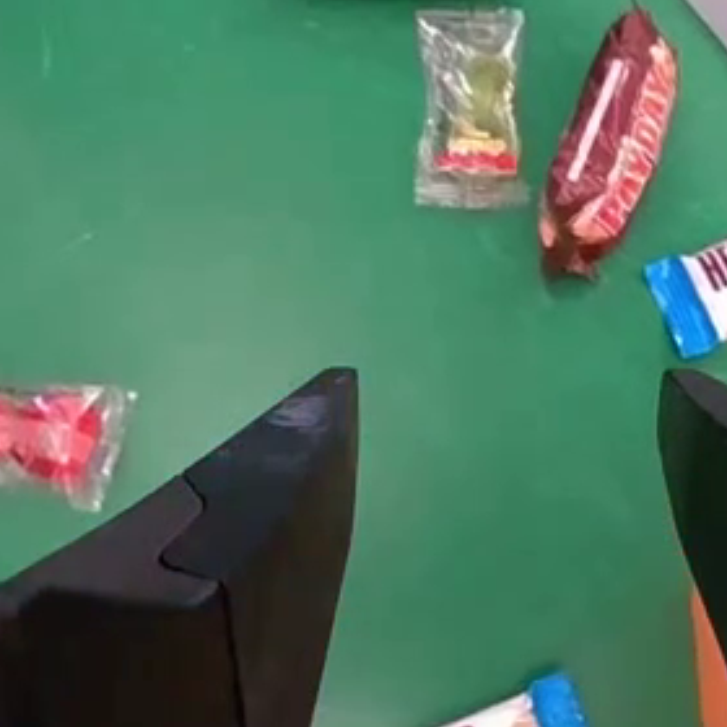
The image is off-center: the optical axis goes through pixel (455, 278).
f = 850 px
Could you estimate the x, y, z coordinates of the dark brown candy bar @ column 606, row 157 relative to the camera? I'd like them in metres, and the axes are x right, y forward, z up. 0.048, 0.261, 0.035
